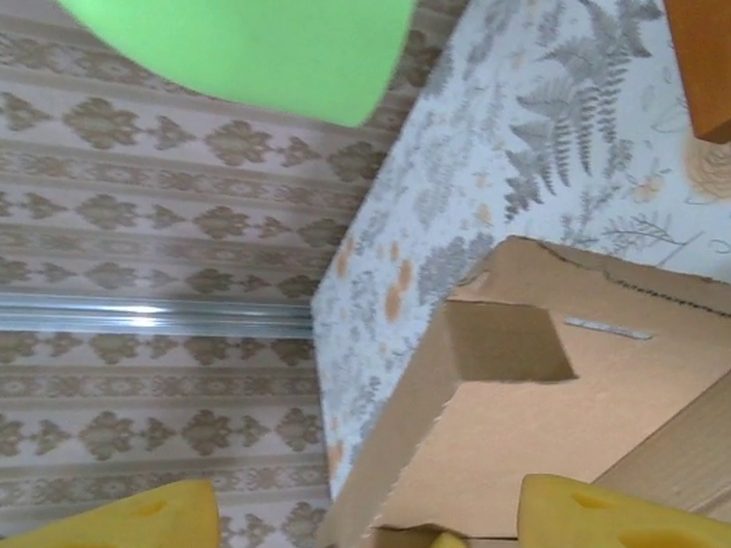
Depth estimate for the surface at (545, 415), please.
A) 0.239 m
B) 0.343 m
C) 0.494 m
A) 0.239 m
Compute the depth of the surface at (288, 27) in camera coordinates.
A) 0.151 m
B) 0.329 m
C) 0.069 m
A) 0.151 m
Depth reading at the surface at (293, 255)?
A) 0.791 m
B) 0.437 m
A) 0.791 m
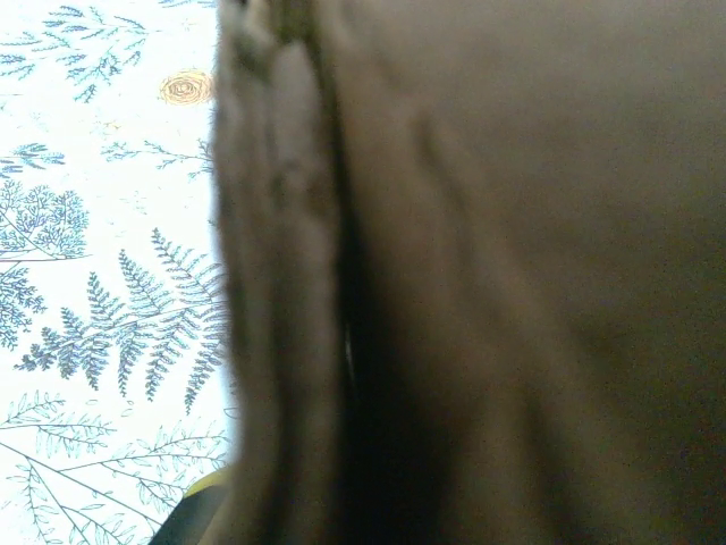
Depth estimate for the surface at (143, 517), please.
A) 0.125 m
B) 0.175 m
B) 0.175 m
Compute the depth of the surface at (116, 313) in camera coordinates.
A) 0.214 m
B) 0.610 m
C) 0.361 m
A) 0.214 m
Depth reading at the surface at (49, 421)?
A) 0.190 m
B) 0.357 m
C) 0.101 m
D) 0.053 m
A) 0.190 m
